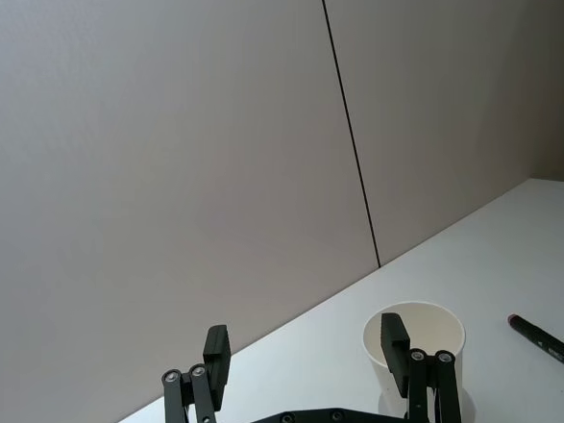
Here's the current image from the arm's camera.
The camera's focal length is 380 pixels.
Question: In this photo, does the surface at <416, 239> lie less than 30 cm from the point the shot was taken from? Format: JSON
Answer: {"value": false}

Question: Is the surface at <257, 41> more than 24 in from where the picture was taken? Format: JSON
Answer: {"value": false}

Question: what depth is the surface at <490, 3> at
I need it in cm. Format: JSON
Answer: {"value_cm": 62.6}

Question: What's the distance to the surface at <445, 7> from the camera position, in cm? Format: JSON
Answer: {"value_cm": 58.3}

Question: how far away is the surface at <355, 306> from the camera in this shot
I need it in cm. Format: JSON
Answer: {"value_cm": 54.7}

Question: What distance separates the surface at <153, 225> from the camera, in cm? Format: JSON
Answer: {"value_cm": 44.6}

